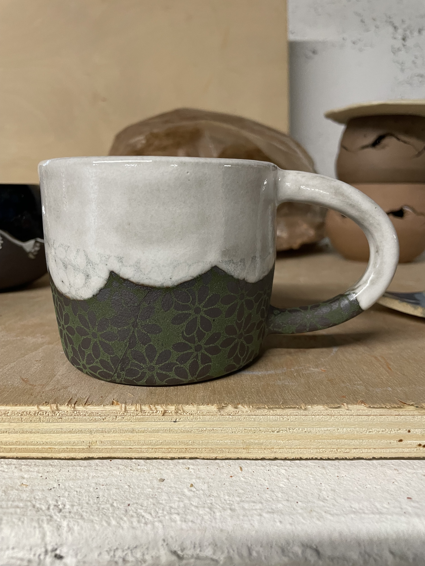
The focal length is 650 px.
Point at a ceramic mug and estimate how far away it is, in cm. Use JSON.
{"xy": [183, 261], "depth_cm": 20.9}
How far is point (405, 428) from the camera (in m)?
0.206
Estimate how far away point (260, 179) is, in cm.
21.6
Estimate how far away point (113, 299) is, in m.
0.213
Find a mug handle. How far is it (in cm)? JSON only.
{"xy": [377, 252], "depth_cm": 23.7}
